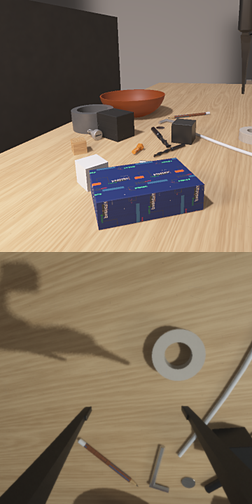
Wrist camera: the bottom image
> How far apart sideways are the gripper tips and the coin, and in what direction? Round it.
8 cm right
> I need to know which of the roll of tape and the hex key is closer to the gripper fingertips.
The roll of tape
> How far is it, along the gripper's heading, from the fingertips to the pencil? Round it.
11 cm
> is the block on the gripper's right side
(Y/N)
Y
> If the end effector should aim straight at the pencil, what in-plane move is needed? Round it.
5 cm left, 15 cm down
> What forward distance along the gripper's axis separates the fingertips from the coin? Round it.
9 cm
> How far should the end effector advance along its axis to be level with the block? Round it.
4 cm
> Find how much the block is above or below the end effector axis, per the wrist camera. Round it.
7 cm down
